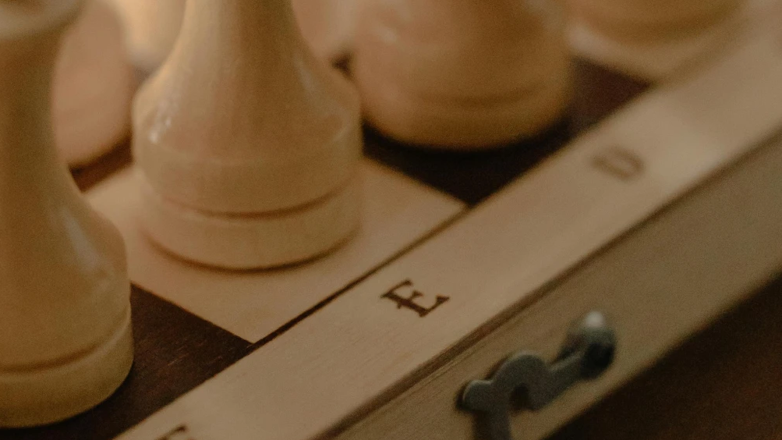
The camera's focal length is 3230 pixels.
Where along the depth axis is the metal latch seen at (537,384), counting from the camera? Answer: ~342 mm
